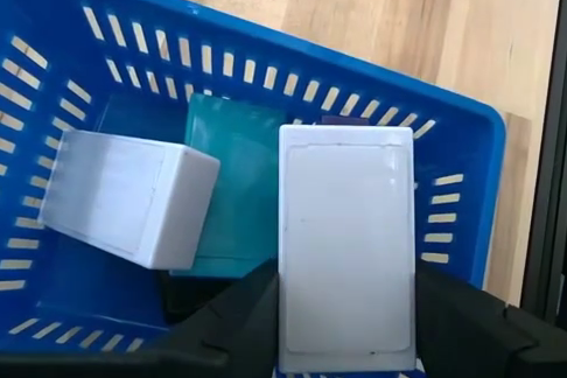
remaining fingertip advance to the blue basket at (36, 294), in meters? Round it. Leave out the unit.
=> 0.02
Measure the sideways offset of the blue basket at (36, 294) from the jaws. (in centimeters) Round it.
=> left: 11
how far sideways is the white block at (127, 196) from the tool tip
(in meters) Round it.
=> left: 0.06
